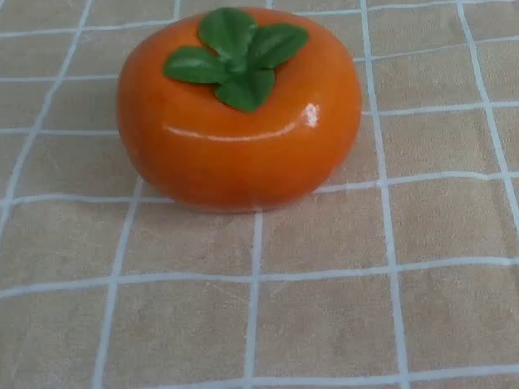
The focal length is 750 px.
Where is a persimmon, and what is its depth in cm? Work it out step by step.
Pixel: (239, 124)
Edges: (116, 108), (361, 108)
Span in pixels = 361 − 116 = 245 px
Actual span ≈ 8.8 cm
Distance = focal length × actual span ÷ span in pixels = 750 × 8.8 ÷ 245 = 26.9 cm
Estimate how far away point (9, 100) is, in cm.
34.7
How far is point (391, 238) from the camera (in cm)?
27.6
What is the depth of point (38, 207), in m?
0.296
